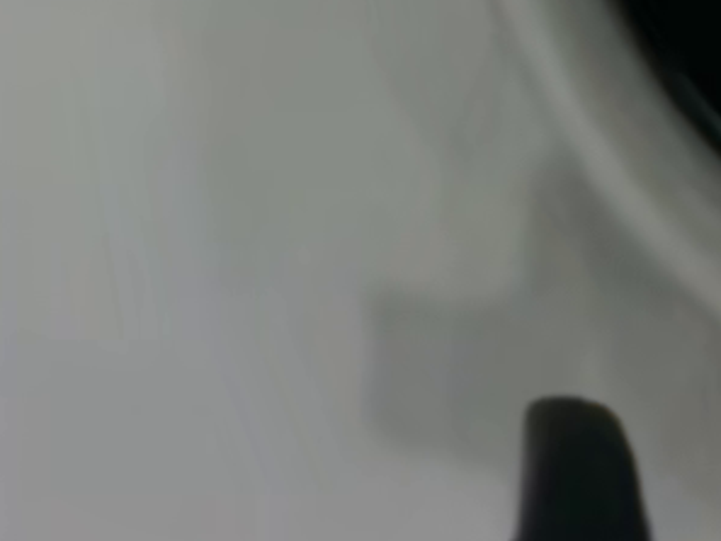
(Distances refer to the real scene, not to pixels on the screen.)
Point x=47, y=355 lies at a distance from point x=367, y=168 of about 6.1 cm.
As the crow flies, point x=188, y=338 to point x=273, y=537 is 3.4 cm.
The distance between the lens and point x=273, y=537 is 23.1 cm.
